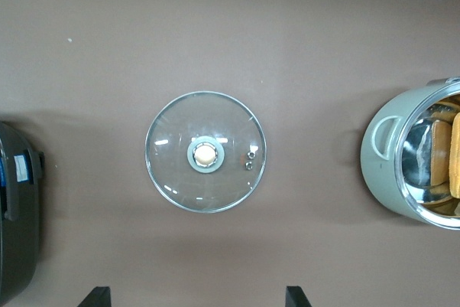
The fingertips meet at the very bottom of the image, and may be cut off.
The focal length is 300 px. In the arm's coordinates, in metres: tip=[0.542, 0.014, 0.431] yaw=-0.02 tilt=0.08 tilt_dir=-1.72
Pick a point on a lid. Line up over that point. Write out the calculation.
Lid: at (205, 145)
Where the gripper would land: (215, 175)
Offset right in the picture: about -0.014 m
Offset up in the picture: about 0.063 m
Picture right, in the arm's axes = (cos(yaw), sin(yaw)) = (cos(-0.02), sin(-0.02)) = (1.000, -0.020)
Picture up, in the arm's axes = (-sin(yaw), cos(yaw)) = (0.020, 1.000)
Move = offset right * picture right + offset up * picture up = -0.014 * (1.000, -0.020) + 0.063 * (0.020, 1.000) = (-0.013, 0.063) m
Goal = tip + move = (0.542, 0.014) + (-0.013, 0.063) = (0.529, 0.077) m
Length of the move = sqrt((-0.013)^2 + 0.063^2) = 0.064 m
Lined up before moving (within 0.02 m)? 0.064 >= 0.02, so no
